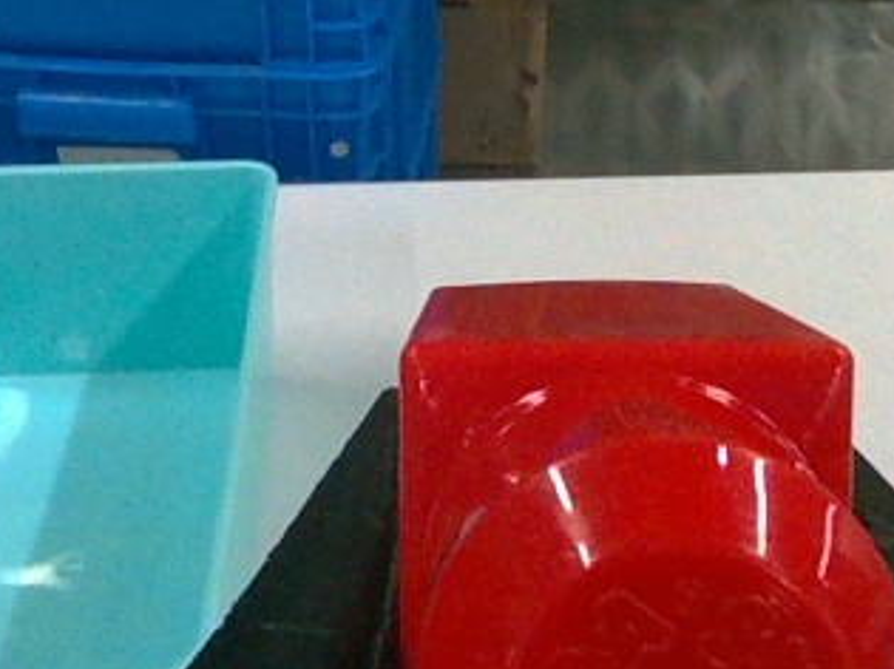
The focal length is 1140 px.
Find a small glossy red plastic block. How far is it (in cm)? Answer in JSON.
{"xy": [657, 636], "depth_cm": 6.1}
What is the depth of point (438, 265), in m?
0.571
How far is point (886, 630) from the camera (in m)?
0.064
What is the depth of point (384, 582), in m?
0.074
